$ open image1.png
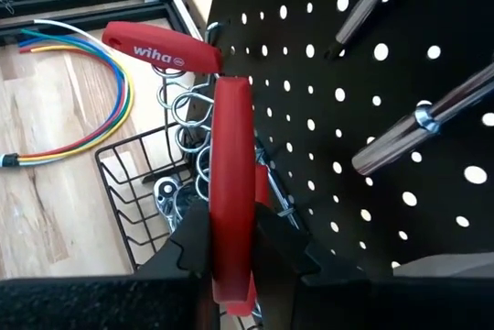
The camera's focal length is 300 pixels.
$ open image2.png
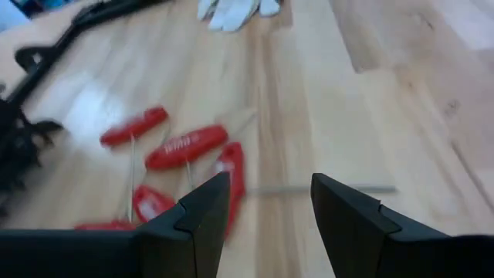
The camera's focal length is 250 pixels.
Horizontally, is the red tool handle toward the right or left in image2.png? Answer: left
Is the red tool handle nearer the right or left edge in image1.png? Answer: left
